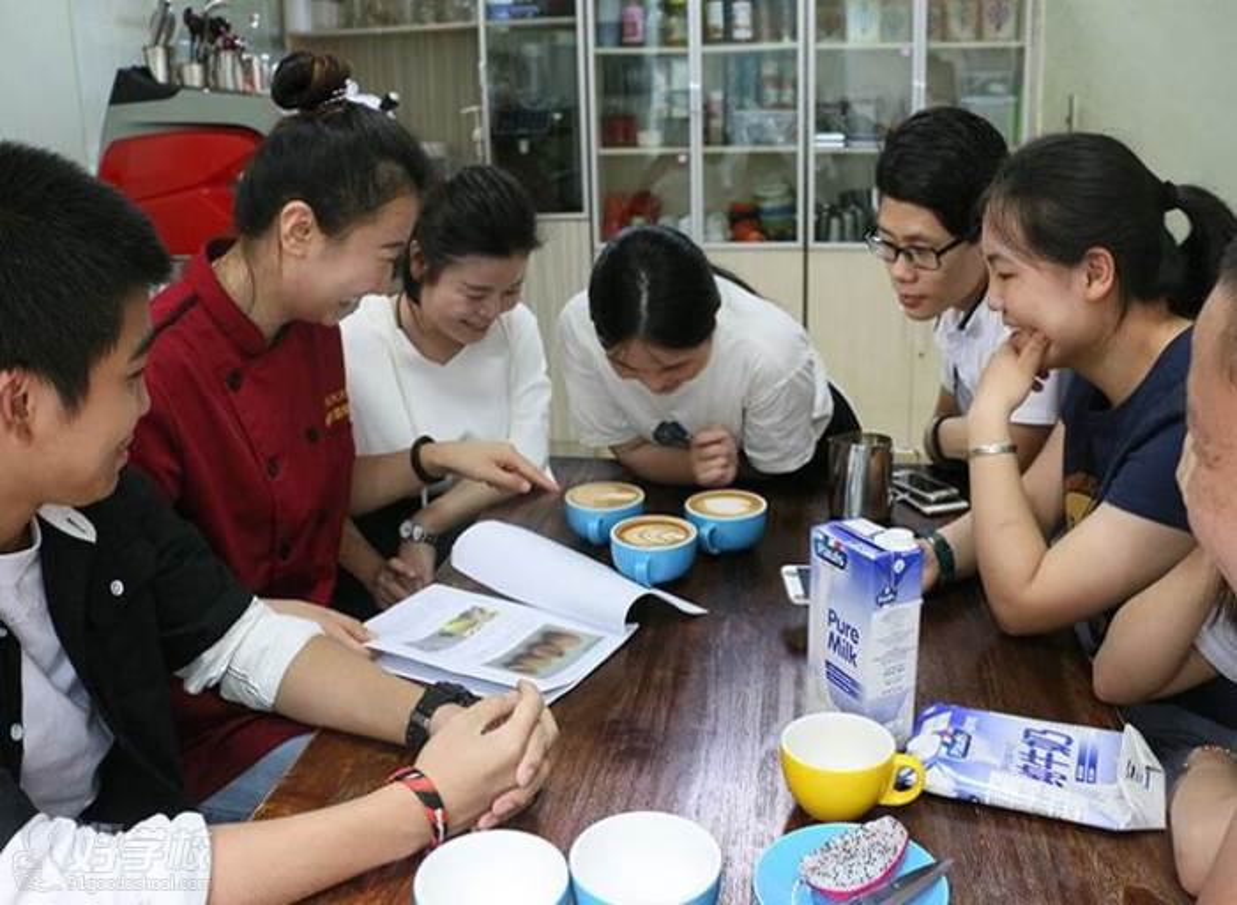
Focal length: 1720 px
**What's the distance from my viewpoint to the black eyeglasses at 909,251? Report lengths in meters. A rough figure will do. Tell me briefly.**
In camera coordinates, the black eyeglasses at 909,251 has a depth of 2.4 m.

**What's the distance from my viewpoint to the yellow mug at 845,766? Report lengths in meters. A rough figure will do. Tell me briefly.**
In camera coordinates, the yellow mug at 845,766 has a depth of 1.5 m.

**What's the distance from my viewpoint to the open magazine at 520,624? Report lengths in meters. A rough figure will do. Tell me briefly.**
In camera coordinates, the open magazine at 520,624 has a depth of 1.9 m.

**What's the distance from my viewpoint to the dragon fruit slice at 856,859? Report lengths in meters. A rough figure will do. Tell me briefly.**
In camera coordinates, the dragon fruit slice at 856,859 has a depth of 1.4 m.

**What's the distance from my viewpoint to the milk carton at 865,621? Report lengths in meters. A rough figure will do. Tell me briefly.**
In camera coordinates, the milk carton at 865,621 has a depth of 1.6 m.

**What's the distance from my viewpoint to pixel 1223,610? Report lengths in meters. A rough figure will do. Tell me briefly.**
In camera coordinates, pixel 1223,610 has a depth of 1.7 m.

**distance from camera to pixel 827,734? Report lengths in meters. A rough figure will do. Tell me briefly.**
The depth of pixel 827,734 is 1.6 m.

